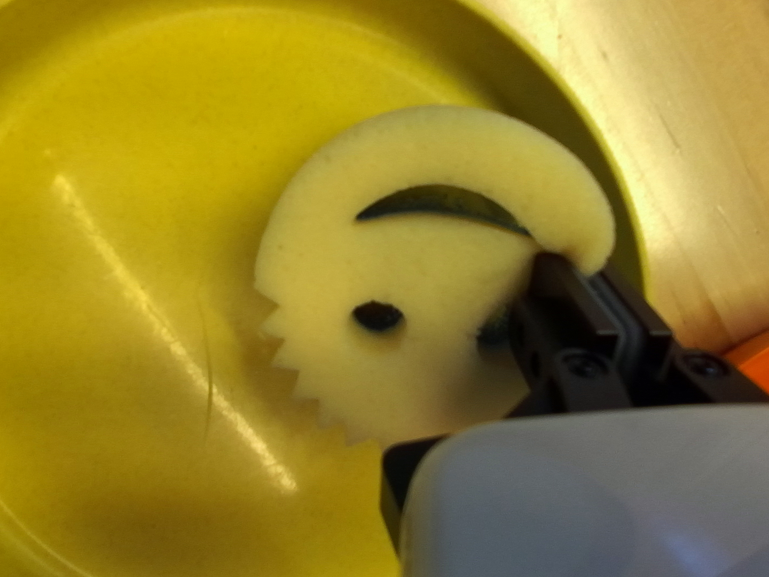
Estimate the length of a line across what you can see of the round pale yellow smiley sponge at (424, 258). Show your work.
Physical size ≈ 9.9 cm
Endpoints: (326, 420), (511, 117)
Size in pixels = √((511 − 326)² + (420 − 117)²) = 355 px
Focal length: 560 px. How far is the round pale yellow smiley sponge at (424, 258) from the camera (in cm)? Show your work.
Depth = focal length × physical size / size in pixels = 560 × 9.9 / 355 = 15.6 cm
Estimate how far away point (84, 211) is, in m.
0.182
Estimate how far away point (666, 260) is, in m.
0.206
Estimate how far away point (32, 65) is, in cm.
16.9
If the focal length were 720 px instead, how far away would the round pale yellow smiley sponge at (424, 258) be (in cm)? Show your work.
Depth = focal length × physical size / size in pixels = 720 × 9.9 / 355 = 20.1 cm
